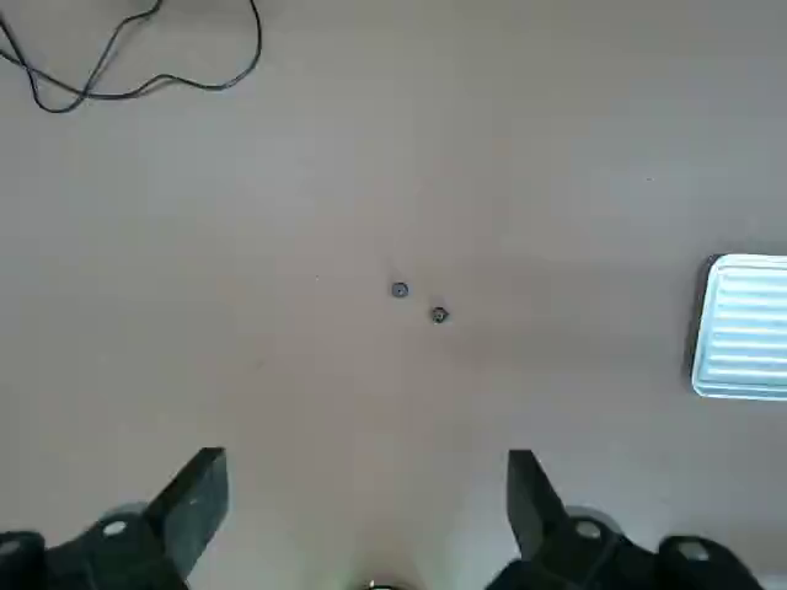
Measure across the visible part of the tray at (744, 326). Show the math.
Physical size ~ 20.0 cm
Opposite edges: (735, 255), (735, 398)
Apparent size = 398 - 255 = 143 px
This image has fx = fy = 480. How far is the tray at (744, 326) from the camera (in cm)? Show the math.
Distance from the camera = focal length * physical size / apparent size = 480 * 20.0 / 143 = 67.1 cm
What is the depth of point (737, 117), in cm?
59.6
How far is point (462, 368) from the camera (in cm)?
66.5
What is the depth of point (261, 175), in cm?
62.2
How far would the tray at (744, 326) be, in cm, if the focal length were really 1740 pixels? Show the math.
Distance from the camera = focal length * physical size / apparent size = 1740 * 20.0 / 143 = 243.4 cm
